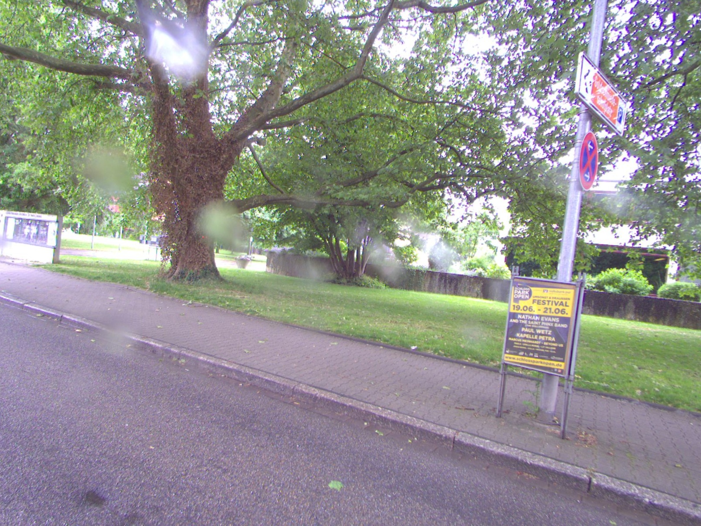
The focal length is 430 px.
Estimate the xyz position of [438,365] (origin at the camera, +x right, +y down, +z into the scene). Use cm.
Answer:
(140, 157, 695)

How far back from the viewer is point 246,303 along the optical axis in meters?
10.6

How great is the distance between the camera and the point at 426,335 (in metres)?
8.68

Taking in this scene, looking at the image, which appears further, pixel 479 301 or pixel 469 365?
pixel 479 301

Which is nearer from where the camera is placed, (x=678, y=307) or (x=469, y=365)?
(x=469, y=365)

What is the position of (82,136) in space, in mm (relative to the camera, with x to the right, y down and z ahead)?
(-10634, -4818, 16763)

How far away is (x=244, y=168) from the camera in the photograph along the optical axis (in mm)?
19416

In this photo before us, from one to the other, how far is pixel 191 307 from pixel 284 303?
249 centimetres

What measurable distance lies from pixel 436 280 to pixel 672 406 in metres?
20.2

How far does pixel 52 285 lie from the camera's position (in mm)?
11163

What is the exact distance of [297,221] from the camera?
27675 millimetres

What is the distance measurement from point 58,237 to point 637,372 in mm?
17888

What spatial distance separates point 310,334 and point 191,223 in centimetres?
672

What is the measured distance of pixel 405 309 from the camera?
14543 millimetres

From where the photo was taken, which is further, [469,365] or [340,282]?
[340,282]

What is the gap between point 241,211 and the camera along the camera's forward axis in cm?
1374

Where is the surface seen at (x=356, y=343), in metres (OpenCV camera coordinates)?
(0.11, 1.43, 7.92)

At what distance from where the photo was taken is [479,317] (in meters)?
14.4

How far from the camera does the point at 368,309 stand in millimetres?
12832

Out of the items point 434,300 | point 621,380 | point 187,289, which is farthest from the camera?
point 434,300

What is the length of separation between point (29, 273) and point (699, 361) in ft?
60.1

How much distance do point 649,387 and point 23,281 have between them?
1422 centimetres

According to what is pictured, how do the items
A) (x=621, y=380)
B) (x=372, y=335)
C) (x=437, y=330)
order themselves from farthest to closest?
(x=437, y=330)
(x=372, y=335)
(x=621, y=380)
